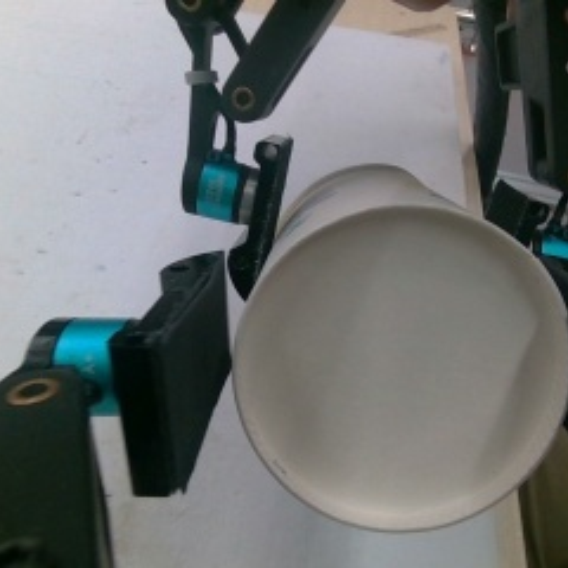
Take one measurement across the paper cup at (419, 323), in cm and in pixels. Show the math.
True span ≈ 5.3 cm
Edge pixels: (307, 502), (484, 222)
Span in pixels = √((484 − 307)² + (502 − 222)²) = 331 px
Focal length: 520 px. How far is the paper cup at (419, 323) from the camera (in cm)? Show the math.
Depth = focal length × true span ÷ span in pixels = 520 × 5.3 ÷ 331 = 8.3 cm
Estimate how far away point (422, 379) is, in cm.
8.4
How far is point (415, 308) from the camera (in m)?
0.082
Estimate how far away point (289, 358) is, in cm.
8.3
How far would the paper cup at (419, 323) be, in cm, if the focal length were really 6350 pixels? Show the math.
Depth = focal length × true span ÷ span in pixels = 6350 × 5.3 ÷ 331 = 101.7 cm
